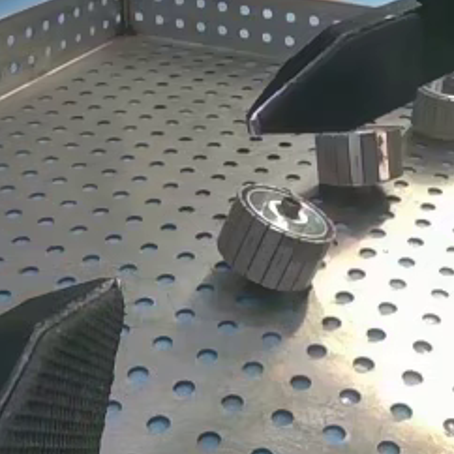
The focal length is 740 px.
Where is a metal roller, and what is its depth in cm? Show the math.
Pixel: (278, 235)
Endpoints: (230, 215), (320, 262)
Size in the image = √((320 − 230)² + (262 − 215)²) = 102 px
Physical size ≈ 3.4 cm
Depth = focal length × physical size / size in the image = 740 × 3.4 / 102 = 24.7 cm
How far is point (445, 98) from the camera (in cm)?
36.1
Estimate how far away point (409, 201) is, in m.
0.31
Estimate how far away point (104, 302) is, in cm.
9.2
